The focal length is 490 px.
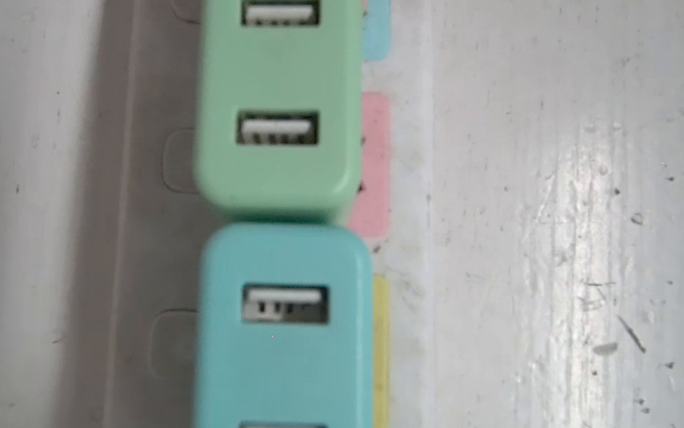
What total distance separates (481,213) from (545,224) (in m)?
0.018

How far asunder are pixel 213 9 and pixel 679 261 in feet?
0.470

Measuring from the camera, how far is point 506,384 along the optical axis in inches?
5.55

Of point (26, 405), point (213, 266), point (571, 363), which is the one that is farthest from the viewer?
point (571, 363)

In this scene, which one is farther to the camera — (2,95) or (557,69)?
(557,69)

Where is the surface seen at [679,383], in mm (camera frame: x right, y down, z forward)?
(90, 43, 147)

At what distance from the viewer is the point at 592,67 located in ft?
0.509

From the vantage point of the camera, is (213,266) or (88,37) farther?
(88,37)

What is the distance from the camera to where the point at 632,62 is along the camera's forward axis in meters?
0.157

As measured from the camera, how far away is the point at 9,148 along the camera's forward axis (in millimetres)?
131

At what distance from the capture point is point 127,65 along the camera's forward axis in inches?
5.43

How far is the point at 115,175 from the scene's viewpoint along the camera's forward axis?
133mm

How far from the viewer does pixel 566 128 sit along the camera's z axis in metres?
0.152

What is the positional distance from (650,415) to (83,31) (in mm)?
190

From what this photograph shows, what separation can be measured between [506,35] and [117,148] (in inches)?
4.66

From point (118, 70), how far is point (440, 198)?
0.328ft

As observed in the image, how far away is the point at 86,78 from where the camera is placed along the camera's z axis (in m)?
0.136

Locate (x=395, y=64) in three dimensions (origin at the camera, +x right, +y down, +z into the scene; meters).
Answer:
(0.014, -0.039, 0.142)

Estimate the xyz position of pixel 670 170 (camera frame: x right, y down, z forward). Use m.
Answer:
(0.092, -0.012, 0.154)

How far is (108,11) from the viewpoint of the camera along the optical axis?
0.139m

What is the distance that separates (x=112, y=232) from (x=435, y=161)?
3.70 inches

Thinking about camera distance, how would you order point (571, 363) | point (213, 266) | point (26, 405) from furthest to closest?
point (571, 363) → point (26, 405) → point (213, 266)

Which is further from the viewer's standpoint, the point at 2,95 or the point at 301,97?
the point at 2,95
